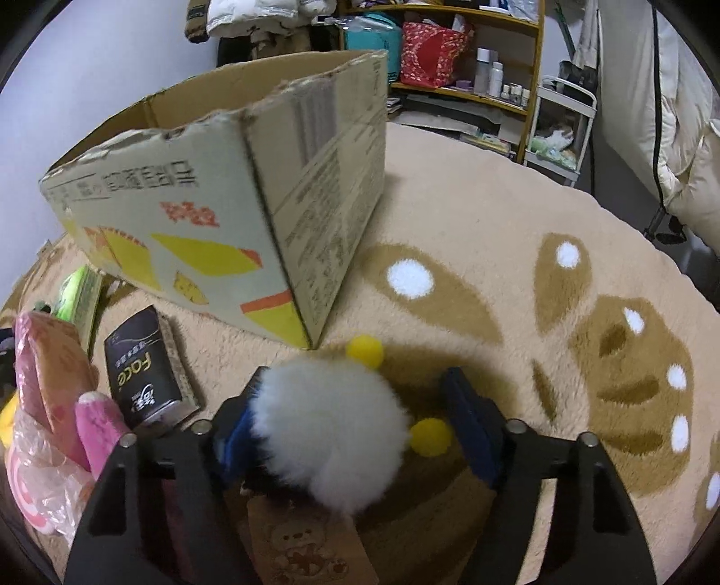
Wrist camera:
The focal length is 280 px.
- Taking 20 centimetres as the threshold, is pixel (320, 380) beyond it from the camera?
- no
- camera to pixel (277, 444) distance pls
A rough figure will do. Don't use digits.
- seven centimetres
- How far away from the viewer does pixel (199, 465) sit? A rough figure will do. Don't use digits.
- five centimetres
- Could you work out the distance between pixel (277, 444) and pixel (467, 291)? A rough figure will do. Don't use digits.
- thirteen centimetres
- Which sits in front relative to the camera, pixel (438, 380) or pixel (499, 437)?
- pixel (499, 437)
